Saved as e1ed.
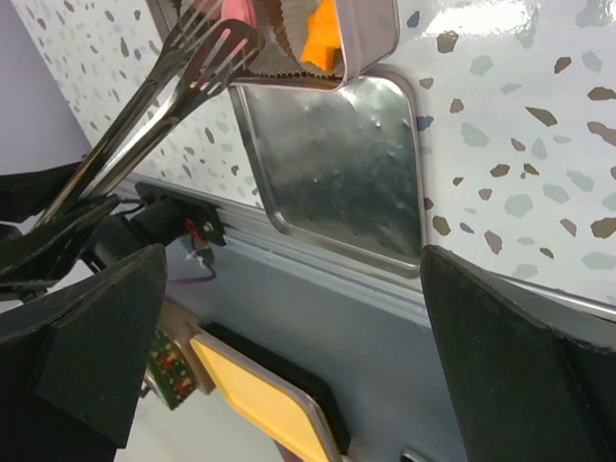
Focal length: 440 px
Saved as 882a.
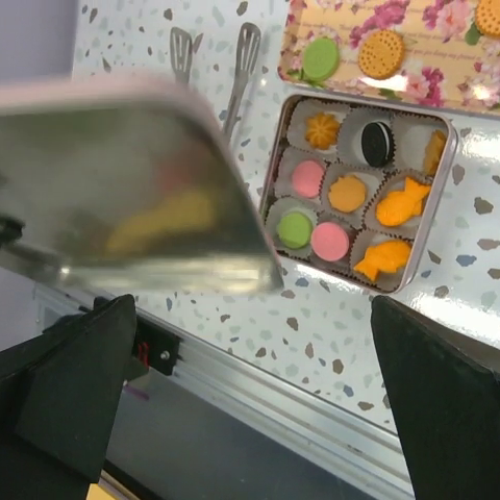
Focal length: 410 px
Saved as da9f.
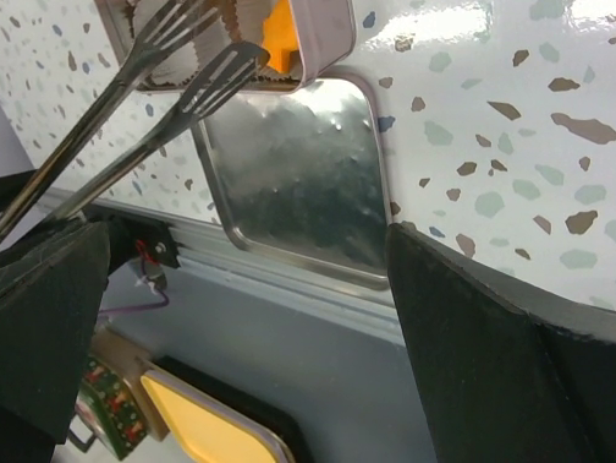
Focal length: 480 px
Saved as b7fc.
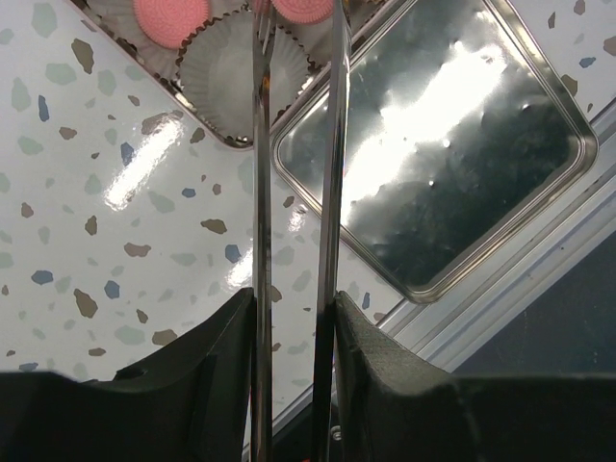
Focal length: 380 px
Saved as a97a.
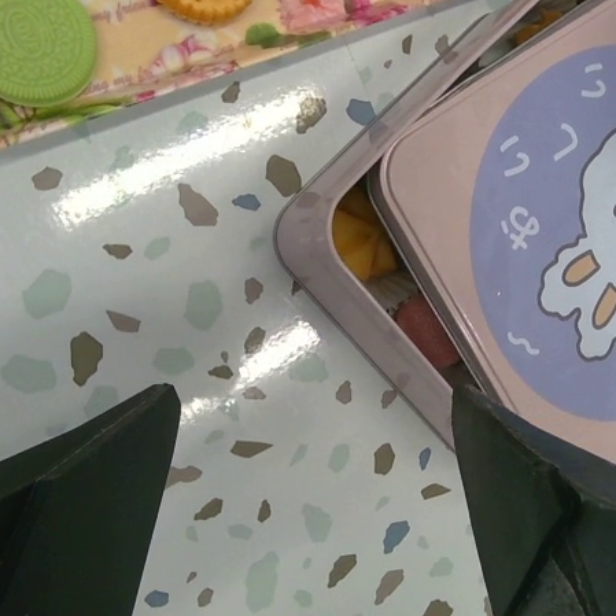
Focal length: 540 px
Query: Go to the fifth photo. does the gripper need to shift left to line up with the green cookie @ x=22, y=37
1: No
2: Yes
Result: 2
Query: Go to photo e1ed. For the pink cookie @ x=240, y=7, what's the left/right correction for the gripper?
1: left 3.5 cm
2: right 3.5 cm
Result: 1
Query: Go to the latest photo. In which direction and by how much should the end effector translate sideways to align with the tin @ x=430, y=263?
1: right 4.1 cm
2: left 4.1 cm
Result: 1
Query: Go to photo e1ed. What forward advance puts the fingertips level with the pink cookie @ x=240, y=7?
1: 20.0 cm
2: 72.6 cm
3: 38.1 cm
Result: 1
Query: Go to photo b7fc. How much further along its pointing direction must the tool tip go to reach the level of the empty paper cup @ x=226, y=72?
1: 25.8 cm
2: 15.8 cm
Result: 2
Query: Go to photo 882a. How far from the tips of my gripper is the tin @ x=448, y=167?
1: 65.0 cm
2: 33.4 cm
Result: 2
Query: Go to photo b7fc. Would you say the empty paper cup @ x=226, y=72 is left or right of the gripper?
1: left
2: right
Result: 1
